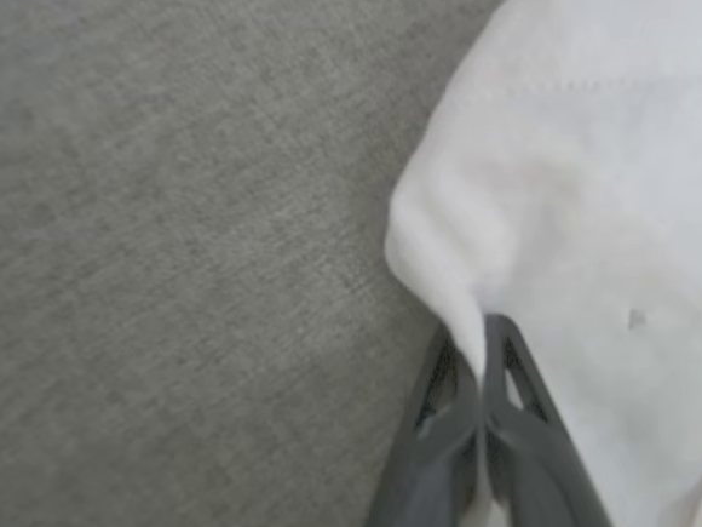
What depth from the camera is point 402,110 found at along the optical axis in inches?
5.23

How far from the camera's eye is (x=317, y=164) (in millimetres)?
129

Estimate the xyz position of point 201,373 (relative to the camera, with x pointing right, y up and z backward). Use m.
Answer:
(-0.027, -0.020, -0.120)

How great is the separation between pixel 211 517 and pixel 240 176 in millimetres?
65

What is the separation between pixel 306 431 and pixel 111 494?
0.112 feet

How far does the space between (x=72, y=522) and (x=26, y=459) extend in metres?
0.013

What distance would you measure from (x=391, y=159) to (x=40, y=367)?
0.247 ft

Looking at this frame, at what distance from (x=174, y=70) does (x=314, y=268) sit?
0.160ft

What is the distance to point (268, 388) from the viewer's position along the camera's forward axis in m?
0.121

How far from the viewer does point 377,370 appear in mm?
124

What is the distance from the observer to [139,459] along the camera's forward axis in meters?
0.117

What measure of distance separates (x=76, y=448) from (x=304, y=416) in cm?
3.8

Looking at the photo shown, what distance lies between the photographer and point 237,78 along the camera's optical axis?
13.0 centimetres

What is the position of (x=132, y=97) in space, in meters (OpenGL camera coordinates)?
(-0.042, 0.033, -0.128)

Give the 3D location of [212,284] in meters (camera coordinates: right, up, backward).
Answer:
(-0.026, -0.004, -0.123)

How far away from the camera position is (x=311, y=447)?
121 mm

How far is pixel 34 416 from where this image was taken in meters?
0.117

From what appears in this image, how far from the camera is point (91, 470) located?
4.58 inches
